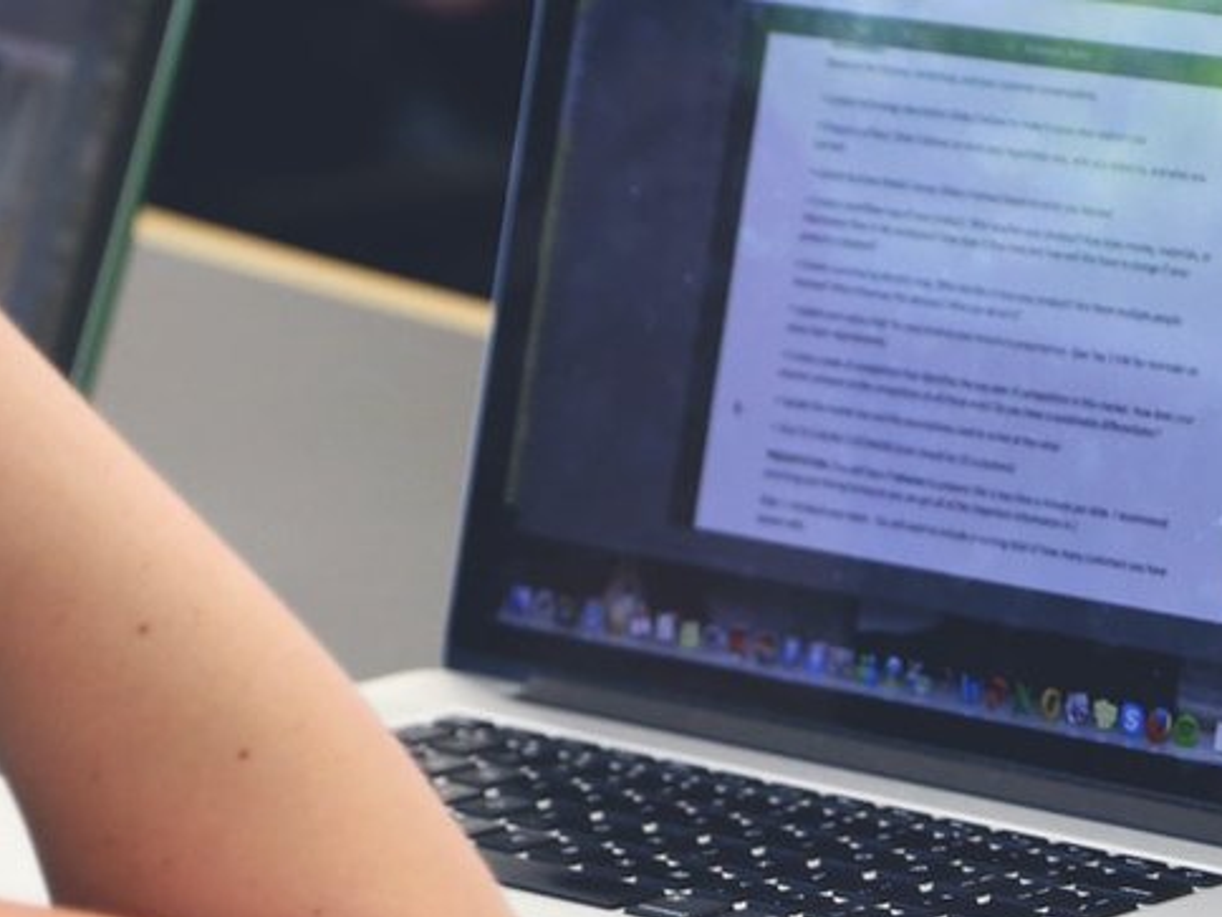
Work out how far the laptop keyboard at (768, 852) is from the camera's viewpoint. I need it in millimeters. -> 1249 mm.
